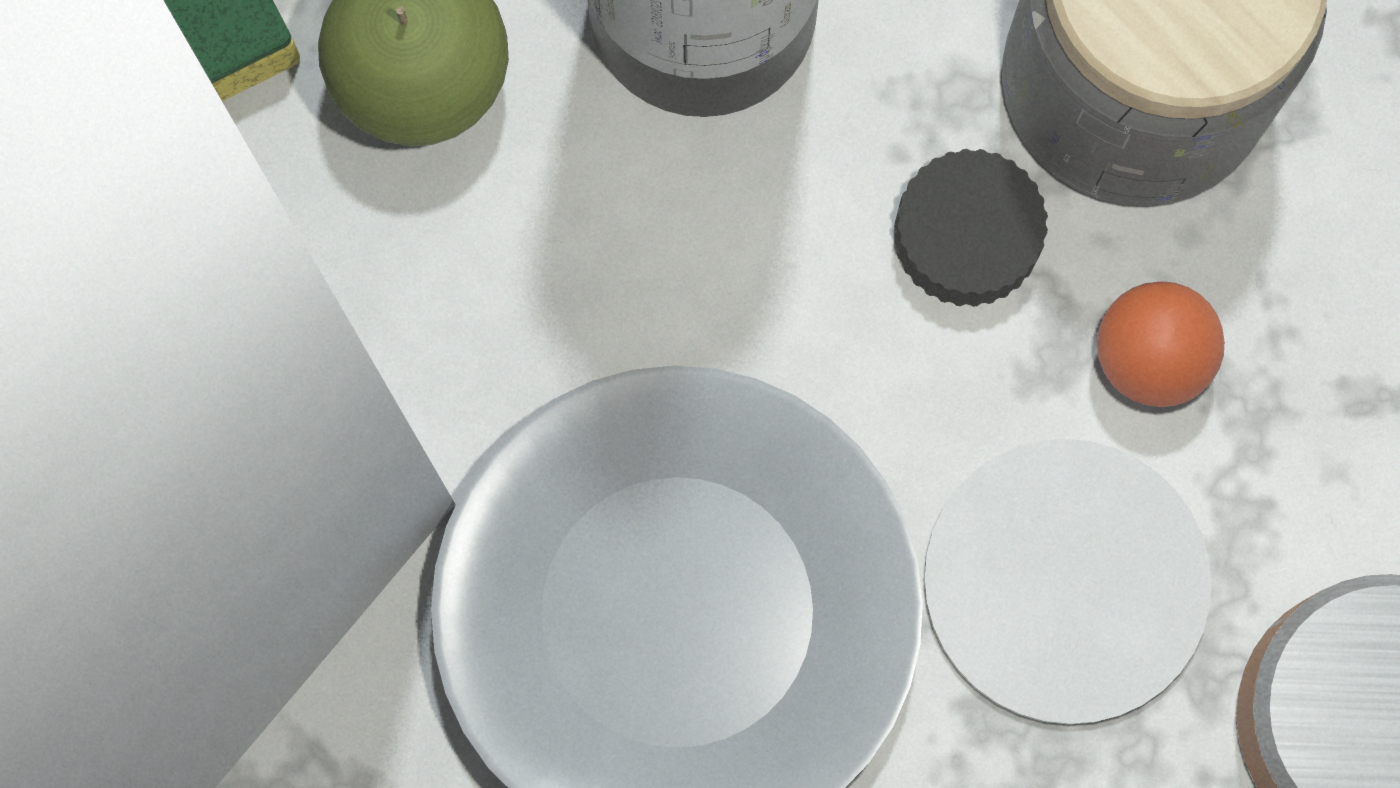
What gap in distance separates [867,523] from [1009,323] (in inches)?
3.32

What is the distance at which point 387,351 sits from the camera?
852 millimetres

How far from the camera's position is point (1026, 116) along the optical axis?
2.756ft

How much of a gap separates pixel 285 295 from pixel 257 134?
0.342 metres

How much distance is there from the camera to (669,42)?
31.45 inches

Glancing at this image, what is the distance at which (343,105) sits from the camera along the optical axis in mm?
832

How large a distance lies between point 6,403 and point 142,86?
72 mm

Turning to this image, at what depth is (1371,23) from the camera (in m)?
0.873

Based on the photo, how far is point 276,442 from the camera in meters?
0.607

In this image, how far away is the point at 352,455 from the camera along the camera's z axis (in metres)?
0.679

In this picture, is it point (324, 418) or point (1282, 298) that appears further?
point (1282, 298)

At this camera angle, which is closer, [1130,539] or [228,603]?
[228,603]

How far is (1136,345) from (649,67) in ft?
0.577

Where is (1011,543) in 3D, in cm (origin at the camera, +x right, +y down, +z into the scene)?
(9.9, 4.8, 83.4)

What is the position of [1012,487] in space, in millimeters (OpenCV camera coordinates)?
(100, 30, 838)

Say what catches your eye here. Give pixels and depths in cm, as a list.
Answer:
- plate (676,592): 83.1 cm
- coaster (1067,581): 83.2 cm

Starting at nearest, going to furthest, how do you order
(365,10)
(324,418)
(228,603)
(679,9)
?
(324,418) < (228,603) < (679,9) < (365,10)

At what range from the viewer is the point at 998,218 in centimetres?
84.2
